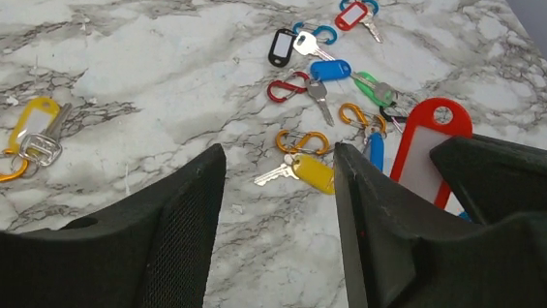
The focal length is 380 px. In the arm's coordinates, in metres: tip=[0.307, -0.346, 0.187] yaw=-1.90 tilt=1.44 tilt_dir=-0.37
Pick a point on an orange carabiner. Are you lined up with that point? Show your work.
Orange carabiner: pixel (288, 148)
Spot straight below the gripper: (215, 243)
Error right in the image ~ 0.056 m
Error up in the image ~ 0.084 m
Image right, in the arm's axes = (cos(yaw), sin(yaw)) = (cos(-1.90), sin(-1.90)) = (-0.323, -0.946)
Image up, in the arm's axes = (-sin(yaw), cos(yaw)) = (0.946, -0.323)
Move = error right * image right + error up * image up = 0.056 * (-0.323, -0.946) + 0.084 * (0.946, -0.323) = (0.061, -0.080) m
New position = tip + move = (0.307, -0.346) + (0.061, -0.080) = (0.368, -0.426) m
Length of the move = sqrt(0.061**2 + (-0.080)**2) = 0.101 m
Lined up (within 0.02 m)? 0.101 >= 0.02, so no
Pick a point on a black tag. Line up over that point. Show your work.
Black tag: pixel (280, 51)
Spot straight below the gripper: (215, 243)
Error right in the image ~ 0.045 m
Error up in the image ~ 0.191 m
Image right, in the arm's axes = (cos(yaw), sin(yaw)) = (cos(-1.90), sin(-1.90)) = (-0.323, -0.946)
Image up, in the arm's axes = (-sin(yaw), cos(yaw)) = (0.946, -0.323)
Move = error right * image right + error up * image up = 0.045 * (-0.323, -0.946) + 0.191 * (0.946, -0.323) = (0.166, -0.104) m
New position = tip + move = (0.307, -0.346) + (0.166, -0.104) = (0.473, -0.450) m
Length of the move = sqrt(0.166**2 + (-0.104)**2) = 0.196 m
Lined up already (within 0.02 m)? 0.196 >= 0.02, so no
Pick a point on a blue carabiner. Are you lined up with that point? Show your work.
Blue carabiner: pixel (301, 24)
Spot straight below the gripper: (215, 243)
Error right in the image ~ 0.068 m
Error up in the image ~ 0.232 m
Image right, in the arm's axes = (cos(yaw), sin(yaw)) = (cos(-1.90), sin(-1.90)) = (-0.323, -0.946)
Image up, in the arm's axes = (-sin(yaw), cos(yaw)) = (0.946, -0.323)
Move = error right * image right + error up * image up = 0.068 * (-0.323, -0.946) + 0.232 * (0.946, -0.323) = (0.198, -0.139) m
New position = tip + move = (0.307, -0.346) + (0.198, -0.139) = (0.505, -0.485) m
Length of the move = sqrt(0.198**2 + (-0.139)**2) = 0.242 m
Lined up (within 0.02 m)? 0.242 >= 0.02, so no
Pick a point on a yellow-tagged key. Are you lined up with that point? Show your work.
Yellow-tagged key: pixel (315, 172)
Spot straight below the gripper: (215, 243)
Error right in the image ~ 0.080 m
Error up in the image ~ 0.064 m
Image right, in the arm's axes = (cos(yaw), sin(yaw)) = (cos(-1.90), sin(-1.90)) = (-0.323, -0.946)
Image up, in the arm's axes = (-sin(yaw), cos(yaw)) = (0.946, -0.323)
Move = error right * image right + error up * image up = 0.080 * (-0.323, -0.946) + 0.064 * (0.946, -0.323) = (0.035, -0.096) m
New position = tip + move = (0.307, -0.346) + (0.035, -0.096) = (0.342, -0.442) m
Length of the move = sqrt(0.035**2 + (-0.096)**2) = 0.102 m
Lined up (within 0.02 m)? 0.102 >= 0.02, so no
